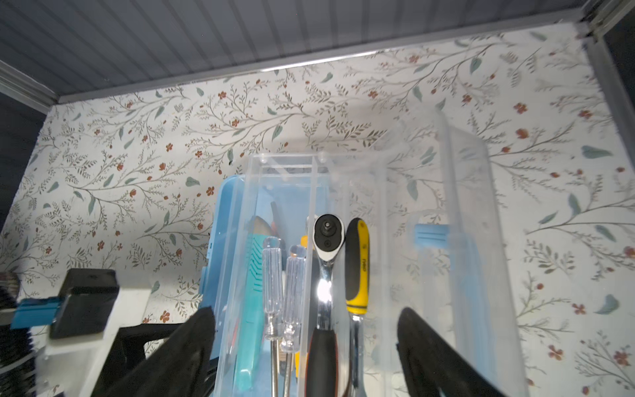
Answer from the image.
The forward distance from the fingertips along the approach axis to the yellow-black screwdriver is 78 millimeters.
With respect to the gripper tips, the lateral displacement of the yellow-black screwdriver is 42 millimeters to the right.
